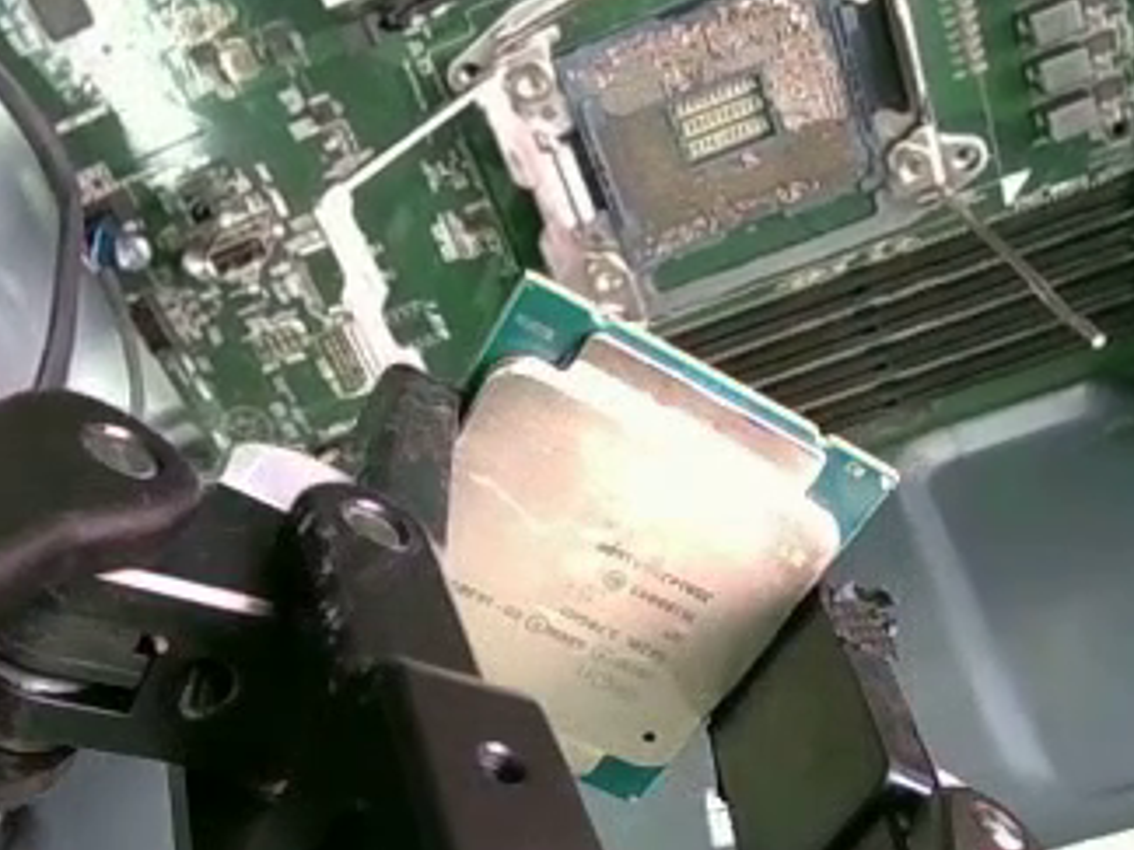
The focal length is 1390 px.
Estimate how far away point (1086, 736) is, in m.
0.250
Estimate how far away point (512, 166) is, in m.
0.291
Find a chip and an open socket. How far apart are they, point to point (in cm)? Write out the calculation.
Chip: pixel (614, 522), depth ≈ 14.6 cm
Open socket: pixel (719, 124), depth ≈ 29.7 cm
Offset across the image ≈ 10.2 cm
Depth offset = 29.7 - 14.6 = 15.1 cm
Straight-line distance = √(offset across the image² + depth offset²) = √(10.2² + 15.1²) = 18.2 cm
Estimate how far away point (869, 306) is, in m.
0.320
